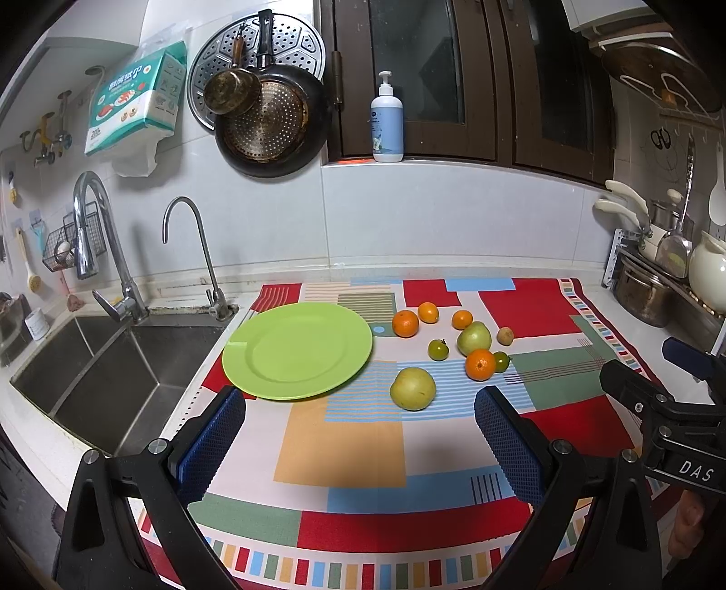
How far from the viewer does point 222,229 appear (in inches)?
21.12

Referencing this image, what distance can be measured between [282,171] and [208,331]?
0.34 meters

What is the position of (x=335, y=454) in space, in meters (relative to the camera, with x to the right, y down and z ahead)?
(-0.025, 0.149, 0.257)

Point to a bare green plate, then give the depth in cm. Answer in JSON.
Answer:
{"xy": [297, 351], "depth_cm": 40.0}

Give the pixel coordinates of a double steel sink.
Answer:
(86, 358)

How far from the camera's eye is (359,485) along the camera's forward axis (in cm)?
22.5

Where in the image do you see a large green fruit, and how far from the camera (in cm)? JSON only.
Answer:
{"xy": [473, 338], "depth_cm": 34.9}

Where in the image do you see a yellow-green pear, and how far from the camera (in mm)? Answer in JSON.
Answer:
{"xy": [413, 388], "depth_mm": 284}

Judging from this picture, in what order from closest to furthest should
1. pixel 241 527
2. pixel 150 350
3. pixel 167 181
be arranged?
1. pixel 241 527
2. pixel 167 181
3. pixel 150 350

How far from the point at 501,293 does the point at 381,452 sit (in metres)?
0.41

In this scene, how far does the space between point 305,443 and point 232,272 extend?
44.8 cm

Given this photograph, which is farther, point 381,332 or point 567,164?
point 567,164

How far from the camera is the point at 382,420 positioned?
292mm

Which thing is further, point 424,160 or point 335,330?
point 424,160

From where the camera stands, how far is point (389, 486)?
0.728 feet

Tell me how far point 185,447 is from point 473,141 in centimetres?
65.2

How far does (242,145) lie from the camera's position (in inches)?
16.06

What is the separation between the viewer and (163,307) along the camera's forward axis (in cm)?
57.0

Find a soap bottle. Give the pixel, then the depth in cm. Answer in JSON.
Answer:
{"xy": [387, 125], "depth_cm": 43.1}

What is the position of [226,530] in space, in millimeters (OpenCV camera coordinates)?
(-122, 204, 173)

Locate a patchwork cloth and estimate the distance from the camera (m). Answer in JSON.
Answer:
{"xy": [345, 449], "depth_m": 0.261}

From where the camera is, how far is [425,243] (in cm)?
54.5

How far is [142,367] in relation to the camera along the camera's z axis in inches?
21.82
